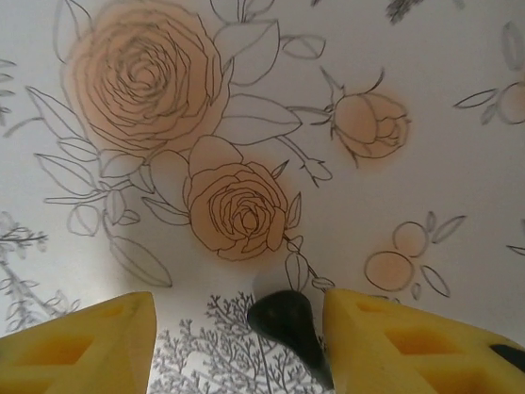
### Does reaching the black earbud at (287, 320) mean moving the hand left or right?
Right.

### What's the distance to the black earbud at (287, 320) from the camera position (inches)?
About 3.6 in.

